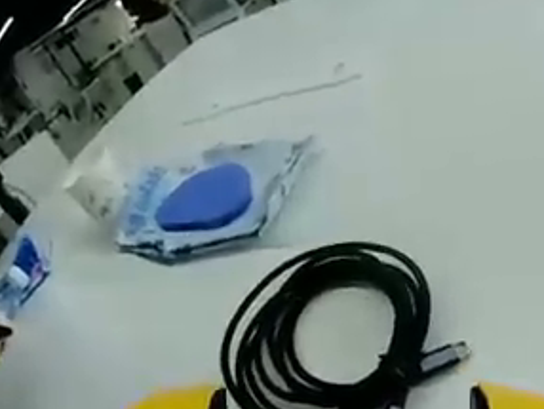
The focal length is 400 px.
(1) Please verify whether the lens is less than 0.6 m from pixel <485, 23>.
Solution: yes
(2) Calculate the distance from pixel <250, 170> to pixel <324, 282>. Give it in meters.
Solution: 0.156
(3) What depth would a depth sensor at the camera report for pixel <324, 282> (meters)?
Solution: 0.231
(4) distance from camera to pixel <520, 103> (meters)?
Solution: 0.258
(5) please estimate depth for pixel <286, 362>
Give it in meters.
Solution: 0.203
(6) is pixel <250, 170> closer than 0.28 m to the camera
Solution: no
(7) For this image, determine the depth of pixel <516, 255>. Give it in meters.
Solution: 0.179
